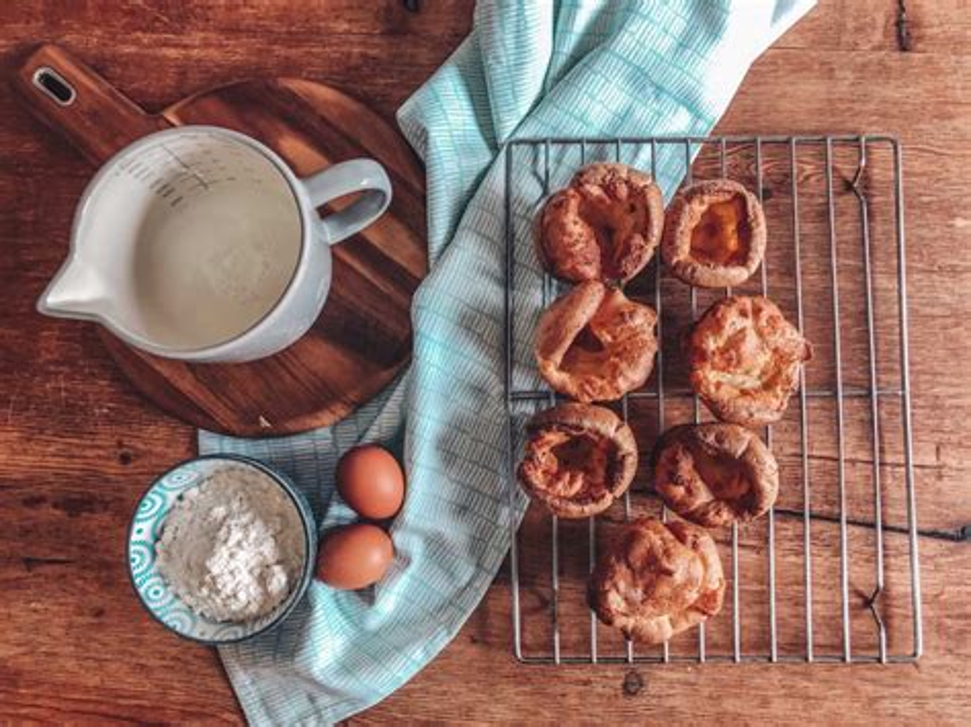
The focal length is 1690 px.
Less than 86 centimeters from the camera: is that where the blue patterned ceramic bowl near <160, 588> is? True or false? false
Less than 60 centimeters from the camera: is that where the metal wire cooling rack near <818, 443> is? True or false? false
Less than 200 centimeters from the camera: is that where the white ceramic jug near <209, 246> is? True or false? true
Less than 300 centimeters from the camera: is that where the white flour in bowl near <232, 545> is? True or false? true
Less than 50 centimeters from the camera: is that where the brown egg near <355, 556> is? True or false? false
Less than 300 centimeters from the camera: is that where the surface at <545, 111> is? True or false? true
